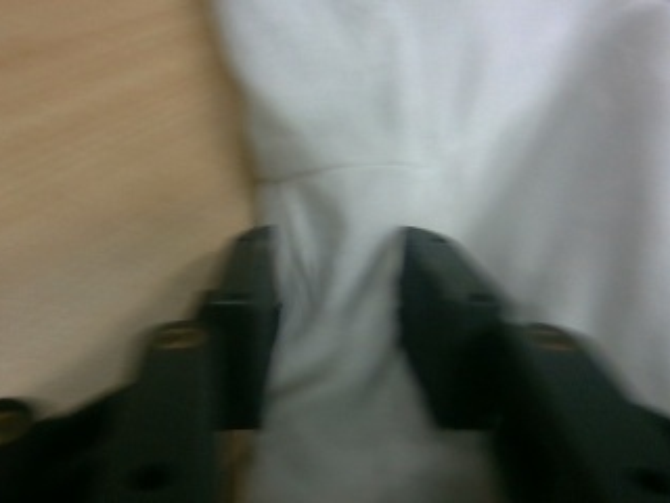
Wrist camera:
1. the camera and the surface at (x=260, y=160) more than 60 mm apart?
Yes.
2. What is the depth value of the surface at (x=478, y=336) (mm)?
76
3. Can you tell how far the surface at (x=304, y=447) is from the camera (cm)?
8.7
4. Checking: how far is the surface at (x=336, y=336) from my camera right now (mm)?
95
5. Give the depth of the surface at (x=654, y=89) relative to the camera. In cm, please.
15.9
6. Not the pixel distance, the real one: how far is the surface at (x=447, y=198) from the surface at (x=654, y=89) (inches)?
3.7
